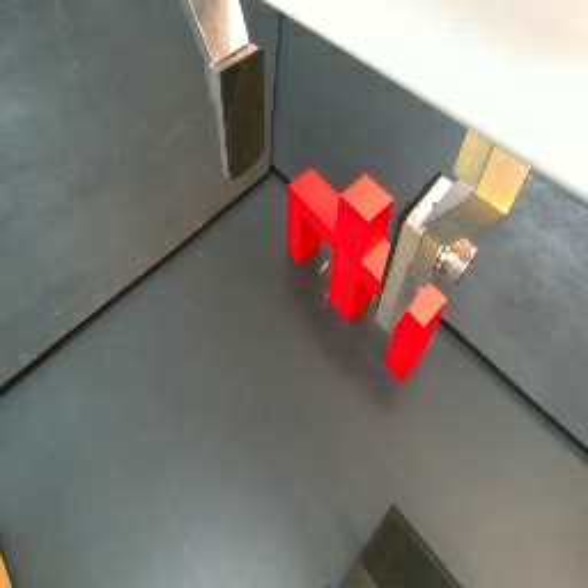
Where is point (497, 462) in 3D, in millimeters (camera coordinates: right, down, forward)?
(169, 100, 287)

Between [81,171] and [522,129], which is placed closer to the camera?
[522,129]

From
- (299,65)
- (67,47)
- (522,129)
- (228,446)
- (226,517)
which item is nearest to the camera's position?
(522,129)

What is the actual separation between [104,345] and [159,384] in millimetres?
65

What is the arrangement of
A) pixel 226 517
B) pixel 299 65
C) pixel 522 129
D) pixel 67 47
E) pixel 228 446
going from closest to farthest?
1. pixel 522 129
2. pixel 226 517
3. pixel 228 446
4. pixel 67 47
5. pixel 299 65

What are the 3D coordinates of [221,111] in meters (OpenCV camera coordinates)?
(-0.023, -0.049, 0.126)

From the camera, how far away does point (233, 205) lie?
422 mm

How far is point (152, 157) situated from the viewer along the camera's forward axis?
36.4 centimetres

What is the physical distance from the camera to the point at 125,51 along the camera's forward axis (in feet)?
1.140

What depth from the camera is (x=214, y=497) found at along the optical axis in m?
0.274

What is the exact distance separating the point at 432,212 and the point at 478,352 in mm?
266

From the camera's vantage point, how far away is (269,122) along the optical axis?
1.440 ft

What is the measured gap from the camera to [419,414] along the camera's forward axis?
1.002 feet

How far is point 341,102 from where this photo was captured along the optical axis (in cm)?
39.4

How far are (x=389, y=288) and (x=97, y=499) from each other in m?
0.259

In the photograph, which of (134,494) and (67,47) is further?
(67,47)

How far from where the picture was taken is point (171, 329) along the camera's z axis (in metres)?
0.342

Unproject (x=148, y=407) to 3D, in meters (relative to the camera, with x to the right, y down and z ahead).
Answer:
(-0.119, 0.071, 0.306)

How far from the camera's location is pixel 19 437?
0.293 meters

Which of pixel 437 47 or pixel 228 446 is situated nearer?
pixel 437 47

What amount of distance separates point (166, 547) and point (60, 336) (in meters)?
0.176

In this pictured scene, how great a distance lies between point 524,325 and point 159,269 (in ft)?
1.140

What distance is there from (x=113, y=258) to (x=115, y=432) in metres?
0.127
